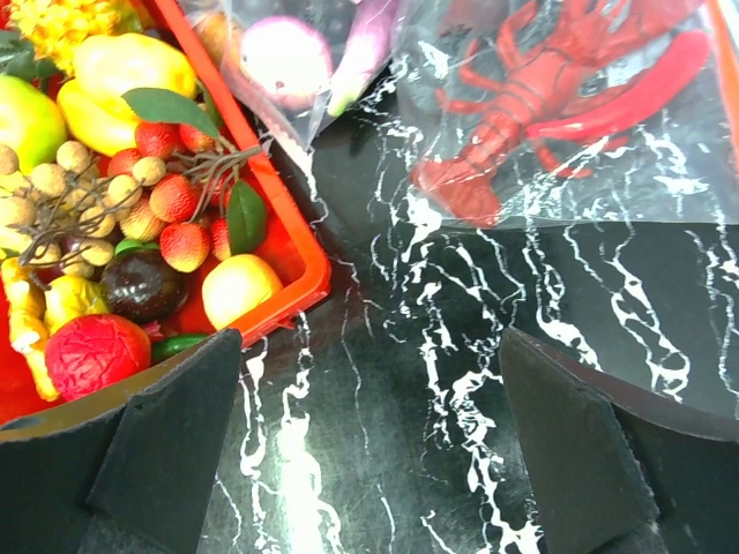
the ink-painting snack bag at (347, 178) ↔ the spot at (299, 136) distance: Not in the image.
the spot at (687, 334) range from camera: 32.1 cm.
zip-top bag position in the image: (601, 150)
